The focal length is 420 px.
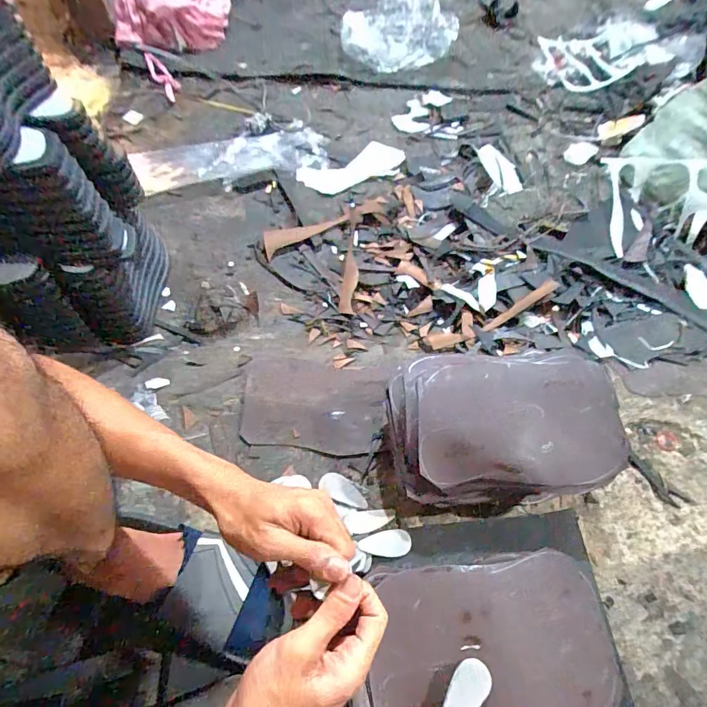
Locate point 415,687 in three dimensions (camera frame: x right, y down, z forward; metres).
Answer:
(0.065, 0.347, 0.389)

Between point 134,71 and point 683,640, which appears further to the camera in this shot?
point 134,71

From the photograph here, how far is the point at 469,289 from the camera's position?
31.03 inches

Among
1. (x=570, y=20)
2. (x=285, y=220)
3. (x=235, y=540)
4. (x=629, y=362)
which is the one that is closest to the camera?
(x=235, y=540)

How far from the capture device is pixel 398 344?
29.36 inches

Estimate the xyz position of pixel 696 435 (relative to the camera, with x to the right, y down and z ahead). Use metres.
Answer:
(0.514, 0.124, 0.569)

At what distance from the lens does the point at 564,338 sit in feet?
2.342

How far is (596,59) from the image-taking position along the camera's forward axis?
115.0 centimetres

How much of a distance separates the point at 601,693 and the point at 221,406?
58.7 cm

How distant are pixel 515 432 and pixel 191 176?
2.858 feet

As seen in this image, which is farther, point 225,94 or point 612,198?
point 225,94

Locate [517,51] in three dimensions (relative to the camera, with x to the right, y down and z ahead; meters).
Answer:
(0.442, -0.786, 1.174)

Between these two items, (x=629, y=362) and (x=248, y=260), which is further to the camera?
(x=248, y=260)

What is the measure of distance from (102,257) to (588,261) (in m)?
0.808

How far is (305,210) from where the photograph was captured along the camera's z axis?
94.6 cm

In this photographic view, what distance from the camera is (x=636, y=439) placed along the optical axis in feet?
1.891

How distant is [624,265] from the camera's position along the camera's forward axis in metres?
0.756

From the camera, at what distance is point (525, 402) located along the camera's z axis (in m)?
0.523

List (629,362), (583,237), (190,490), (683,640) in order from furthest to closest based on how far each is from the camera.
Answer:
(583,237) → (629,362) → (683,640) → (190,490)

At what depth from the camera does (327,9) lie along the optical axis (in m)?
1.451

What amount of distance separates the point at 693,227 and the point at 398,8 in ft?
3.110

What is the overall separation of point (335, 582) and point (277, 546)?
50mm

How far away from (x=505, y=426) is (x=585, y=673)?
10.94 inches
